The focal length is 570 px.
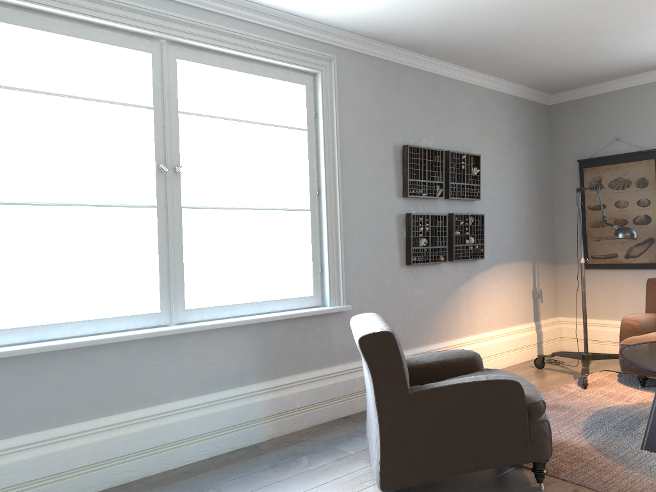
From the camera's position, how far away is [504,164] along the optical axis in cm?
555

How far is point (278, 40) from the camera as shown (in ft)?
12.4

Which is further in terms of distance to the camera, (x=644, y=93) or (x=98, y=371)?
(x=644, y=93)

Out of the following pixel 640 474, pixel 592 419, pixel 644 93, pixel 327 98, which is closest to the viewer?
pixel 640 474

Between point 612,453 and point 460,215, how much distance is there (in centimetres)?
233

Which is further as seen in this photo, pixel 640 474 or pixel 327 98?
pixel 327 98

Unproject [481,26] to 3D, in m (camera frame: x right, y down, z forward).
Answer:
(1.10, -1.55, 4.09)

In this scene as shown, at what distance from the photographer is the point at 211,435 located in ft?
10.9

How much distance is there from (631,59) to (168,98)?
4022 mm

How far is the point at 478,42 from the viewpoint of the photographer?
4.41 metres

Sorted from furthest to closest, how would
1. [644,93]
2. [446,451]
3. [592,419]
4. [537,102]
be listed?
[537,102]
[644,93]
[592,419]
[446,451]

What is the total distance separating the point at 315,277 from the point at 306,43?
1.62m

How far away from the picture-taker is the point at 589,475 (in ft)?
9.23

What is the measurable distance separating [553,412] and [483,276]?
1.63 meters

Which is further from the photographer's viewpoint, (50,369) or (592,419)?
(592,419)

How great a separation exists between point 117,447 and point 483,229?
3541mm

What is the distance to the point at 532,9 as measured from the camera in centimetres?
382

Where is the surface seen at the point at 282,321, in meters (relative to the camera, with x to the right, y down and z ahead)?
(-0.30, 0.52, 3.72)

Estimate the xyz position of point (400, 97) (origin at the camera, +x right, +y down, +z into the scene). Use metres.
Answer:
(0.58, -1.16, 4.57)

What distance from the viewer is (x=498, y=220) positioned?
17.9ft

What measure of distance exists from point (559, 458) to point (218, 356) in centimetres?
199

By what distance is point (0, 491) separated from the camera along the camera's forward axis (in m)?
2.59

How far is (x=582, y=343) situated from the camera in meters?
5.91
